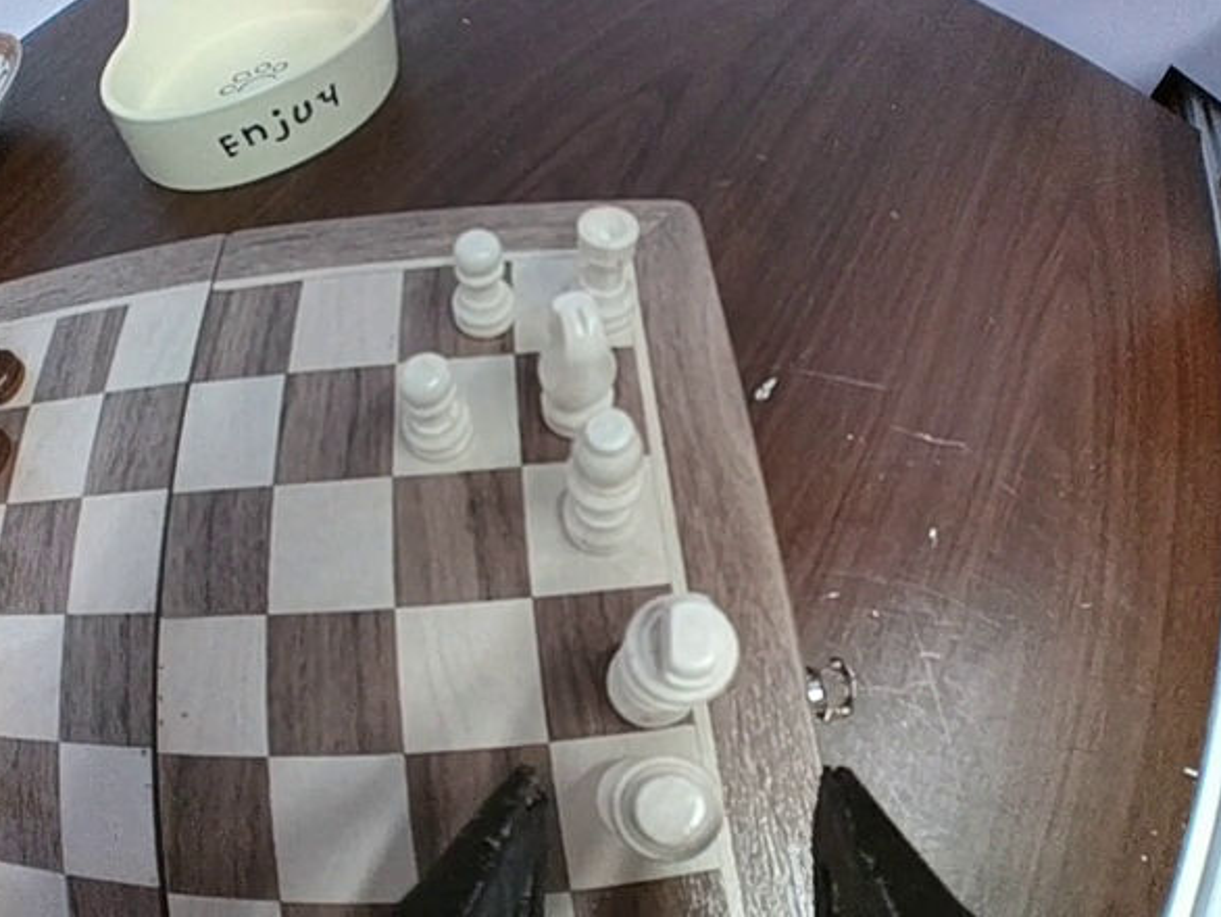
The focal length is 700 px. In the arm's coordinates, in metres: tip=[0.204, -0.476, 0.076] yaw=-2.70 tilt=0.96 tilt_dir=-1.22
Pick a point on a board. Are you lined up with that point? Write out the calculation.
Board: pixel (288, 636)
Spot straight below the gripper: (682, 801)
Error right in the picture ≈ -0.080 m
Error up in the picture ≈ 0.028 m
Picture right, in the arm's axes = (cos(yaw), sin(yaw)) = (cos(-2.70), sin(-2.70)) = (-0.904, -0.427)
Picture up, in the arm's axes = (-sin(yaw), cos(yaw)) = (0.427, -0.904)
Move = error right × picture right + error up × picture up = -0.080 × (-0.904, -0.427) + 0.028 × (0.427, -0.904) = (0.084, 0.009) m
New position = tip + move = (0.204, -0.476) + (0.084, 0.009) = (0.288, -0.467) m
Distance to move = √(0.084² + 0.009²) = 0.084 m
Lined up (within 0.02 m)? 0.084 ≥ 0.02, so no
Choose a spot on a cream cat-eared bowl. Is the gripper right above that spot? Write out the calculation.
Cream cat-eared bowl: pixel (246, 71)
Spot straight below the gripper: (682, 801)
Error right in the picture ≈ -0.185 m
Error up in the picture ≈ 0.254 m
Picture right, in the arm's axes = (cos(yaw), sin(yaw)) = (cos(-2.70), sin(-2.70)) = (-0.904, -0.427)
Picture up, in the arm's axes = (-sin(yaw), cos(yaw)) = (0.427, -0.904)
Move = error right × picture right + error up × picture up = -0.185 × (-0.904, -0.427) + 0.254 × (0.427, -0.904) = (0.276, -0.151) m
New position = tip + move = (0.204, -0.476) + (0.276, -0.151) = (0.480, -0.627) m
Distance to move = √(0.276² + (-0.151)²) = 0.315 m
Lined up (within 0.02 m)? 0.315 ≥ 0.02, so no
